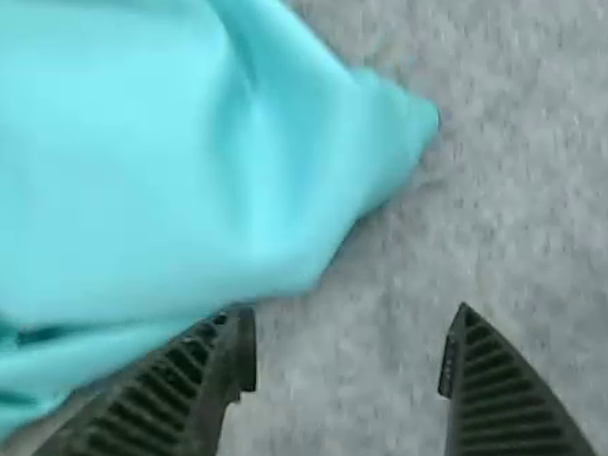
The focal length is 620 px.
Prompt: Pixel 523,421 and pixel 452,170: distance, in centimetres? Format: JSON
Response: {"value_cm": 12.1}

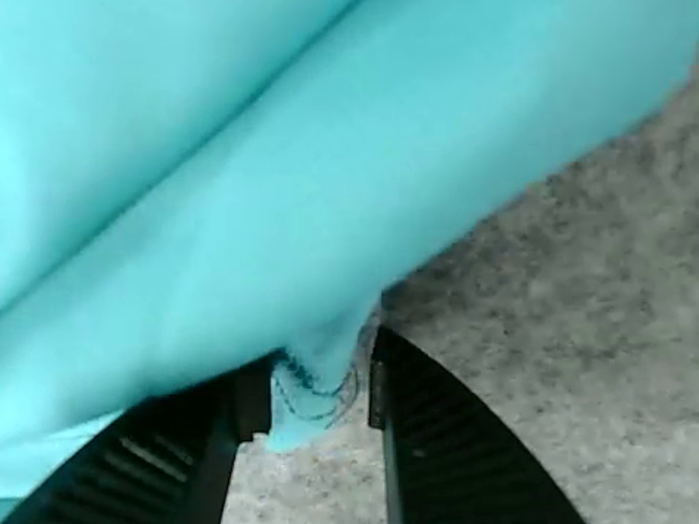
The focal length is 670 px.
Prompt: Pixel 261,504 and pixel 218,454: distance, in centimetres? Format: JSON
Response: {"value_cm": 5.5}

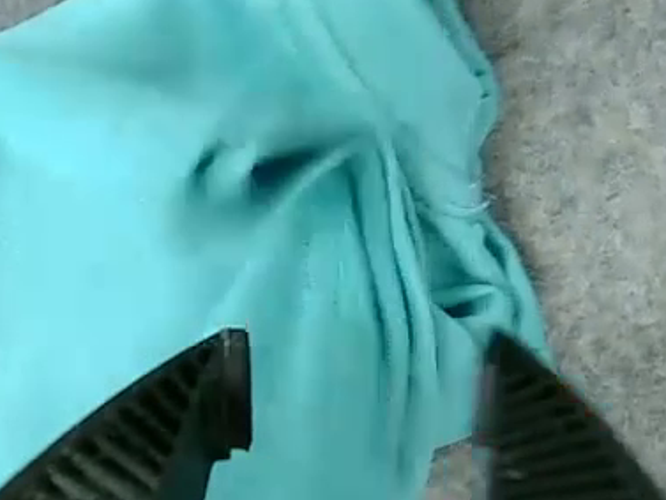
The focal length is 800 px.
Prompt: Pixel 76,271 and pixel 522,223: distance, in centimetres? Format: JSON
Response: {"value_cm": 10.5}

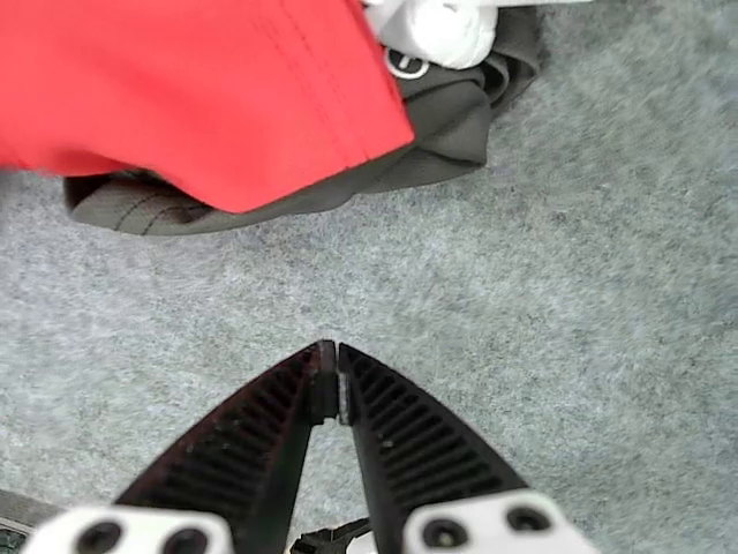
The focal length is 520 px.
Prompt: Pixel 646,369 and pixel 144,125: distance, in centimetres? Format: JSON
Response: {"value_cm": 21.8}

